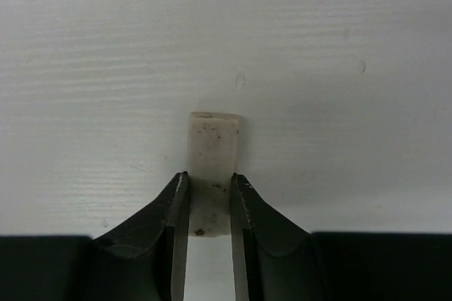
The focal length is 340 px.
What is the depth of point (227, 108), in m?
0.146
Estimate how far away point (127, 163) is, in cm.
15.3
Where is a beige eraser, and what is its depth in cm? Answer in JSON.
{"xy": [214, 132], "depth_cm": 13.6}
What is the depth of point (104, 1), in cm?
13.3
